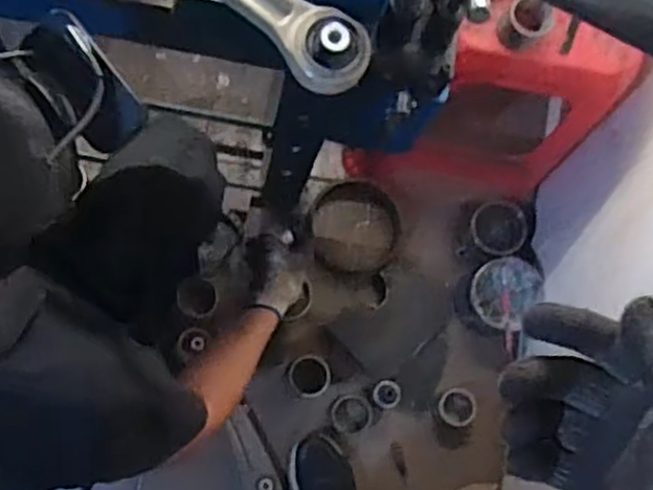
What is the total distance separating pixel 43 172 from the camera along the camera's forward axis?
0.476 metres

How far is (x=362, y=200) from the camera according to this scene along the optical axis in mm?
1341

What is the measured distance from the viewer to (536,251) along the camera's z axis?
131.3 cm

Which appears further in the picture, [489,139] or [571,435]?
[489,139]

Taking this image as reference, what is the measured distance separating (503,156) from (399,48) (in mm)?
535

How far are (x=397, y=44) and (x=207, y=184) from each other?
1.190 feet

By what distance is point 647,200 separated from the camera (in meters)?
1.055

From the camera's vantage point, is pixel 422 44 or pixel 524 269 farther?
pixel 524 269

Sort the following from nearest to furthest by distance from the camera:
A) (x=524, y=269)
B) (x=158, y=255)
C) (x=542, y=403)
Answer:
1. (x=542, y=403)
2. (x=158, y=255)
3. (x=524, y=269)

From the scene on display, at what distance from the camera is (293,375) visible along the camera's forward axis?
122.4 centimetres

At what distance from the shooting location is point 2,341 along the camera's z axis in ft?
1.947

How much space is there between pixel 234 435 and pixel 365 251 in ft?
1.283

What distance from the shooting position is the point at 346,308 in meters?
1.311

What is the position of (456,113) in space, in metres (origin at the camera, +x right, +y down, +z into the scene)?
(0.217, -0.223, 1.336)

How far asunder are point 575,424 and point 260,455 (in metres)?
0.877

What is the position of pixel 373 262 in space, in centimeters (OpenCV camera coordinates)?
(7.7, 3.2, 133.8)

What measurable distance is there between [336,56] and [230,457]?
2.616 feet

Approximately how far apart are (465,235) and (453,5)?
1.945 ft

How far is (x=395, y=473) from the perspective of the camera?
4.120ft

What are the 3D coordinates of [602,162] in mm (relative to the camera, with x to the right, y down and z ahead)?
(407, -120, 1190)

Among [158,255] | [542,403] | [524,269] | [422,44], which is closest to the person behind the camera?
[542,403]

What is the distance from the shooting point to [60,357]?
0.601 meters
